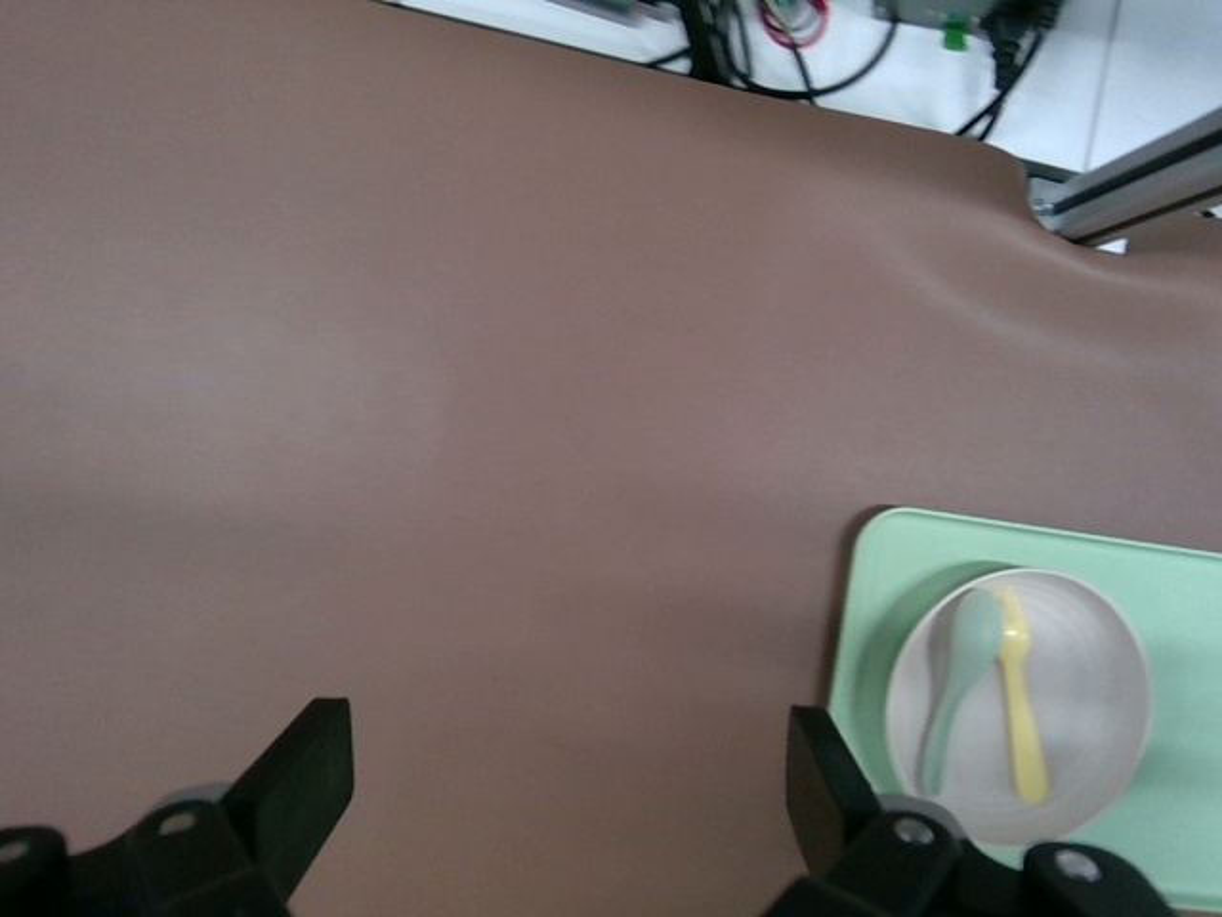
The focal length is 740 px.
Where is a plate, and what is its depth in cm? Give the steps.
Location: (1089, 673)
Edges: (913, 630), (1129, 780)
Span in the image = √((1129 − 913)² + (780 − 630)²) = 263 px
Physical span ≈ 18.8 cm
Depth = focal length × physical span ÷ span in the image = 740 × 18.8 ÷ 263 = 52.9 cm
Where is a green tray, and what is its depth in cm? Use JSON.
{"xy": [913, 554], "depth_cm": 51.6}
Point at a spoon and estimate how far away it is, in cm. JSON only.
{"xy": [974, 640], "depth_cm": 50.3}
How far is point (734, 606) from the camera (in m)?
0.509
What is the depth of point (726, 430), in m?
0.505
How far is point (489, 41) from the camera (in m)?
0.480
